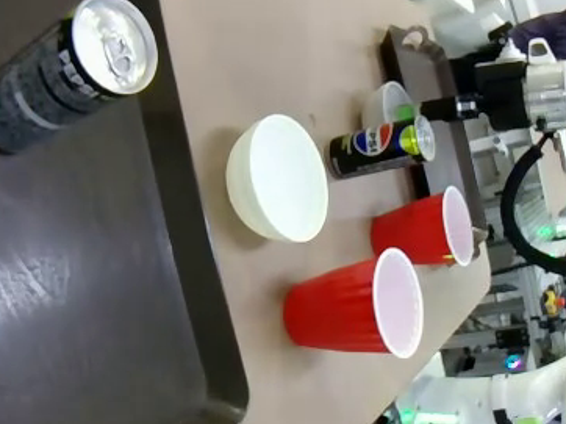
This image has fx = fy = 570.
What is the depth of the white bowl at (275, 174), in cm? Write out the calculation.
True span ≈ 10.8 cm
Opposite edges: (277, 114), (277, 240)
Apparent span = 240 - 114 = 126 px
Depth = focal length × true span / apparent span = 570 × 10.8 / 126 = 48.9 cm
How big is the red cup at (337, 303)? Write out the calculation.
True span ≈ 12.9 cm
Opposite edges: (285, 303), (422, 303)
Apparent span = 422 - 285 = 137 px
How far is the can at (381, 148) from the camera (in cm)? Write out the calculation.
True span ≈ 5.0 cm
Opposite edges: (376, 127), (386, 170)
Apparent span = √((386 - 376)² + (170 - 127)²) = 44 px
Depth = focal length × true span / apparent span = 570 × 5.0 / 44 = 64.8 cm
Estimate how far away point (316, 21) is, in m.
0.68
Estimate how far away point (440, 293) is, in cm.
87.0
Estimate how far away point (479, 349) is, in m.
3.21
